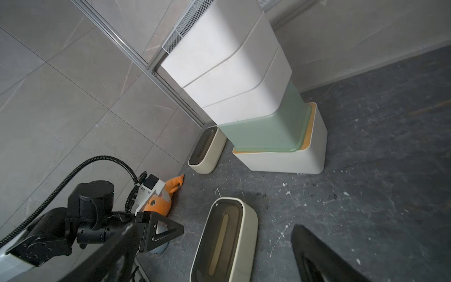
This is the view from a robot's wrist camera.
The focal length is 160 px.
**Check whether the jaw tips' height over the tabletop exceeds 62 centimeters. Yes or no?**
No.

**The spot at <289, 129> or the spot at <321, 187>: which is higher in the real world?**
The spot at <289, 129>.

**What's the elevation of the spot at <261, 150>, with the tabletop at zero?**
About 10.1 centimeters.

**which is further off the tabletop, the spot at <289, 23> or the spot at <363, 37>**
The spot at <289, 23>.

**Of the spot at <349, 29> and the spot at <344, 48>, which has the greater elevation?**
The spot at <349, 29>.

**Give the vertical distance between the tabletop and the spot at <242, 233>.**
About 6.5 centimeters.

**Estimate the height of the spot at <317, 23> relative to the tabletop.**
About 16.2 centimeters.

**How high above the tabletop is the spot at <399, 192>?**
About 0.0 centimeters.

